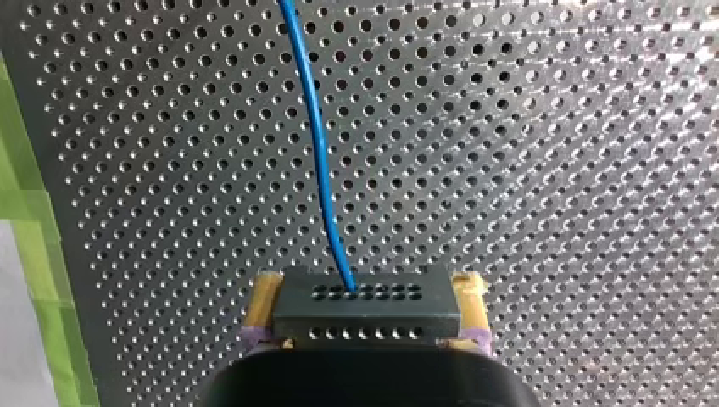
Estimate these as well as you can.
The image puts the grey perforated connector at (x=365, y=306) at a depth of 112mm.
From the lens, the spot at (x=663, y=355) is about 469mm away.
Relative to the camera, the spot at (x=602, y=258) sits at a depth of 434mm.
